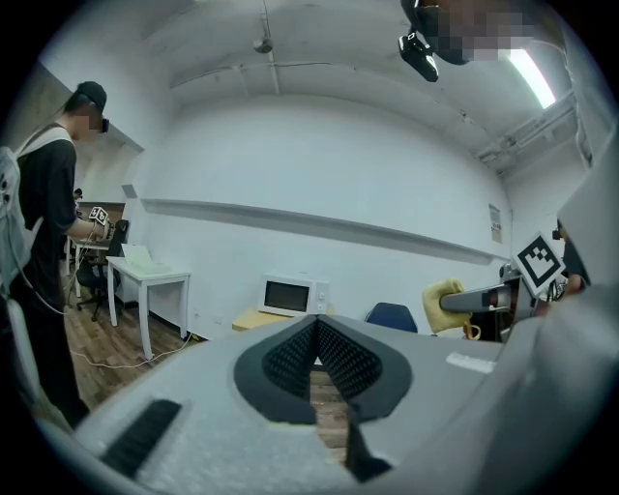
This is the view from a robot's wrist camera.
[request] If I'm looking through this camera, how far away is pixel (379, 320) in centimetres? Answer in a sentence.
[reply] I'd say 105 centimetres.
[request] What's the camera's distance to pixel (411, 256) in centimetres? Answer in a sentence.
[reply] Pixel (411, 256) sits about 133 centimetres away.
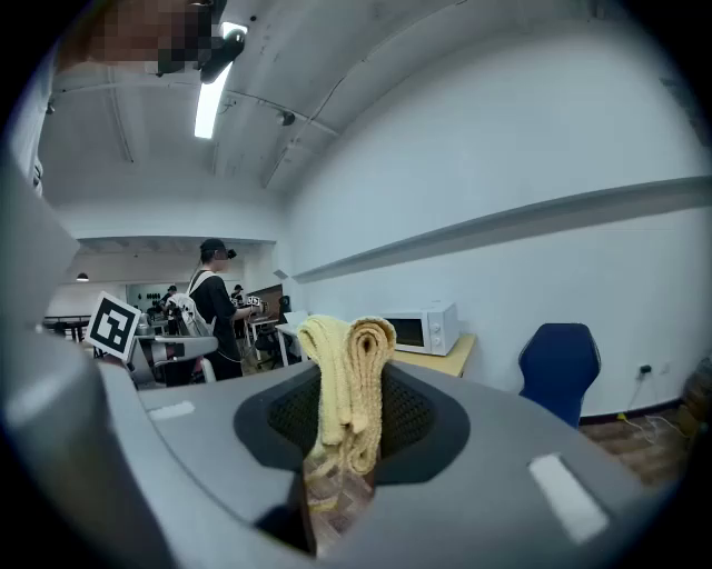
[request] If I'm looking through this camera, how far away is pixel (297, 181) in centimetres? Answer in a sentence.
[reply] I'd say 258 centimetres.
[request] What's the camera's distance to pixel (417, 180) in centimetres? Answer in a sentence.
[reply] Pixel (417, 180) sits about 110 centimetres away.
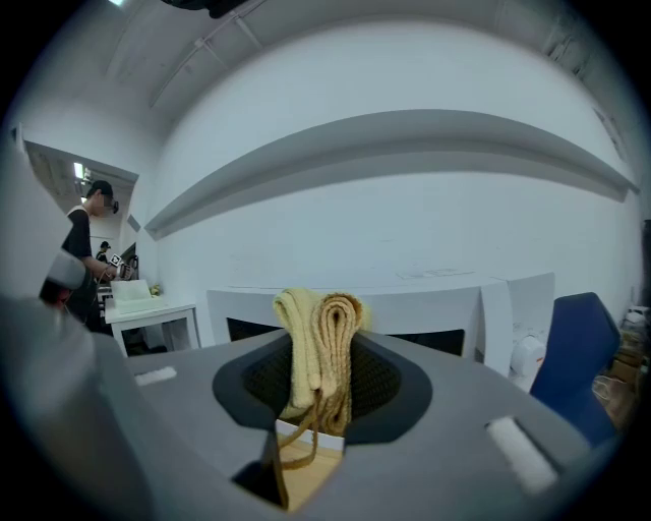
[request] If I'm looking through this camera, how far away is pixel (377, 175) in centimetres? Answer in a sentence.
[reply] I'd say 54 centimetres.
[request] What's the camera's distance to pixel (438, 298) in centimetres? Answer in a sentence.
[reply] Pixel (438, 298) sits about 10 centimetres away.
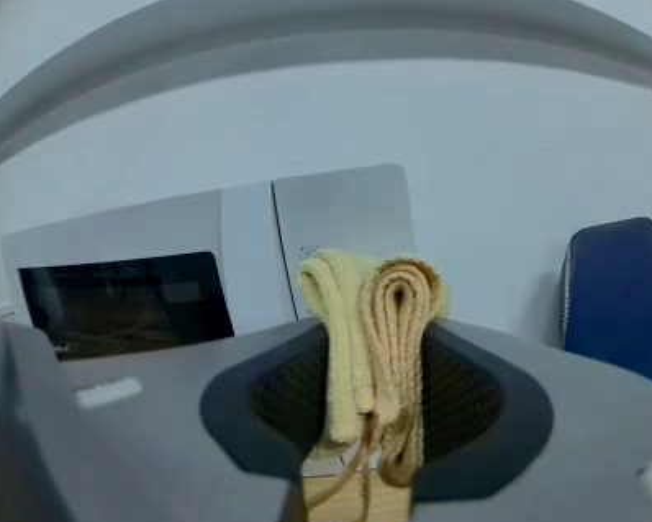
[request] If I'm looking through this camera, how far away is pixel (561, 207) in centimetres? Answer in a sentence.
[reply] I'd say 50 centimetres.
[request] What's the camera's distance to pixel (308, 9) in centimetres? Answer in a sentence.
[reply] Pixel (308, 9) sits about 43 centimetres away.
